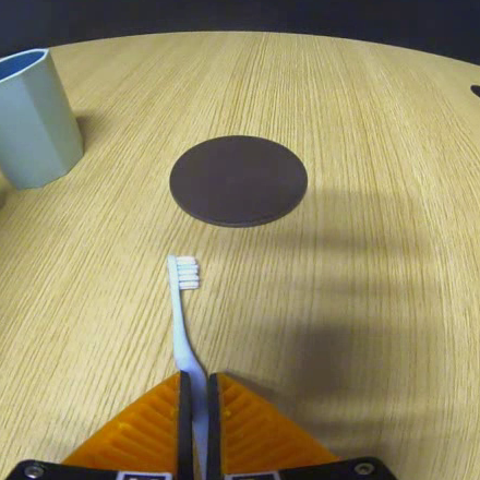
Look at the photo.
| coaster position in the image | [238, 181] |
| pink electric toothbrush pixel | not in the image |
| white toothbrush (x, y) | [182, 320] |
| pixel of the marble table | marble table not visible |
| cup pixel | [20, 117] |
